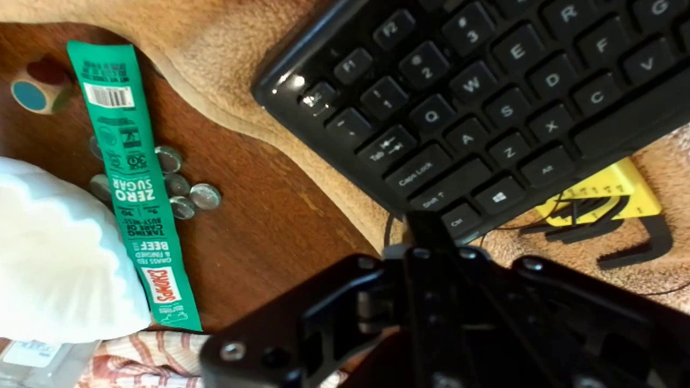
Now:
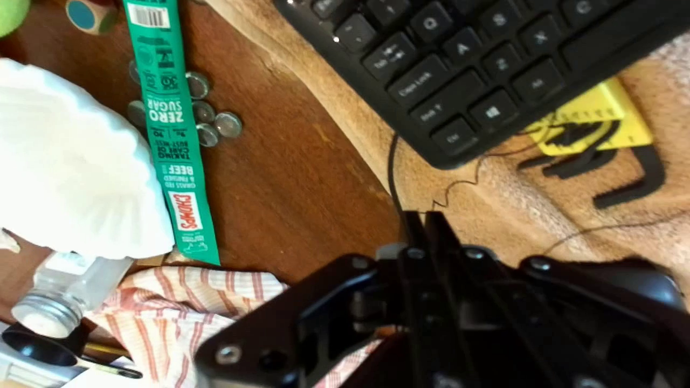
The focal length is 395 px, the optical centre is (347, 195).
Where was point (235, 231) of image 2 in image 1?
[217, 296]
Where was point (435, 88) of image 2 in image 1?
[436, 174]
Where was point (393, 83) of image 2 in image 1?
[391, 173]
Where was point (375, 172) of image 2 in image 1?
[368, 237]
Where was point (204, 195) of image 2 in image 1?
[182, 268]
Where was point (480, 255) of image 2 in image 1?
on the gripper
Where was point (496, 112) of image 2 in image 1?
[502, 197]
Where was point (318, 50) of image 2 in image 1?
[306, 138]
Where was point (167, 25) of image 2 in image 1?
[131, 104]
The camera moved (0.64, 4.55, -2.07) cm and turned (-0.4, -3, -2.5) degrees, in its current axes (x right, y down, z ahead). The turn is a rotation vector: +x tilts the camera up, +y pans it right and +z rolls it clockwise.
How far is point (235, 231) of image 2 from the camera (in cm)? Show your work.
Same point in image 1: (217, 296)
Lens distortion: small
Corrected for the turn = (217, 296) rotated by (0.4, 3, 2.5) degrees = (236, 286)
Shift in y = 286 − 231 = 55 px
Pixels from centre = 286 − 195 = 91 px
Depth = (focal length × move down − pixels from centre × move ahead) ÷ shift = (395 × 4.55 − 91 × (-2.07)) ÷ 55 = (1797.25 − (-188.37)) ÷ 55 = 1985.62 ÷ 55 = 36.1 cm
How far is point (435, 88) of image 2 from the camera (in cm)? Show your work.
Same point in image 1: (436, 174)
Lens distortion: small
Corrected for the turn = (436, 174) rotated by (0.4, 3, 2.5) degrees = (459, 175)
Shift in y = 175 − 88 = 87 px
Pixels from centre = 175 − 195 = -20 px
Depth = (focal length × move down − pixels from centre × move ahead) ÷ shift = (395 × 4.55 − (-20) × (-2.07)) ÷ 87 = (1797.25 − 41.4) ÷ 87 = 1755.85 ÷ 87 = 20.2 cm
